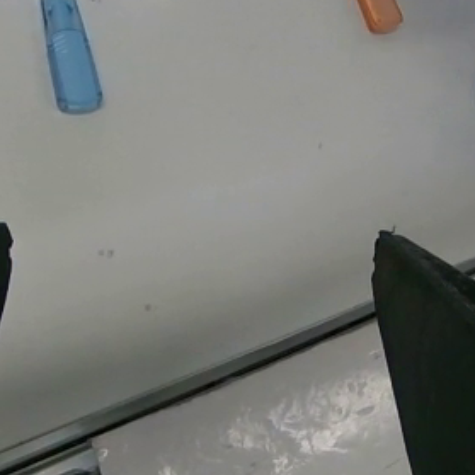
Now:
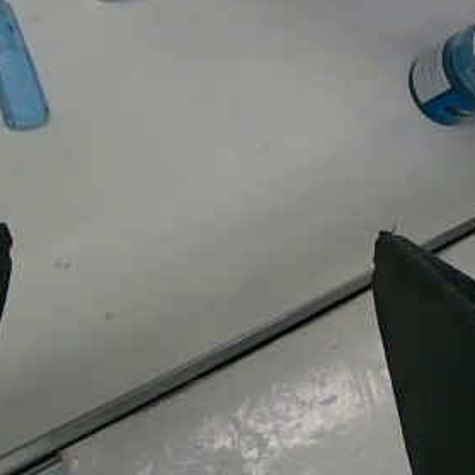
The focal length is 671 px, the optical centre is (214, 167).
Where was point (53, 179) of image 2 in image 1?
[102, 165]
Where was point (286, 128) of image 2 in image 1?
[345, 126]
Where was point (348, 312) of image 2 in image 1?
hidden
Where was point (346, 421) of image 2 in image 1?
[382, 433]
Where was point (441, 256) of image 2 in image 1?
out of view
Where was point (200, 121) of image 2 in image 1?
[255, 114]
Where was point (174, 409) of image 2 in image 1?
[207, 407]
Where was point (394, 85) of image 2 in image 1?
[462, 88]
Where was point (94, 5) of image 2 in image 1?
out of view
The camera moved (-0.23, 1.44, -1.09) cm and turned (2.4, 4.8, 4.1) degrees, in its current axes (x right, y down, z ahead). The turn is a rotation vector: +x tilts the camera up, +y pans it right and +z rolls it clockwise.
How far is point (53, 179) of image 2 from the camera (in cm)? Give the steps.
In image 1: (102, 165)
Lens distortion: small
Corrected for the turn = (102, 165) rotated by (-2.4, -4.8, -4.1) degrees = (44, 204)
Shift in y = 204 - 179 = 25 px
Pixels from centre = 204 - 167 = 37 px
Depth = (focal length * move down - pixels from centre * move ahead) / shift = (671 * 1.44 - 37 * (-1.09)) / 25 = (966.24 - (-40.33)) / 25 = 1006.57 / 25 = 40.3 cm
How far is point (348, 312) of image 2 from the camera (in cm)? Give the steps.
In image 1: hidden, so can't triangulate
Depth: about 45.3 cm
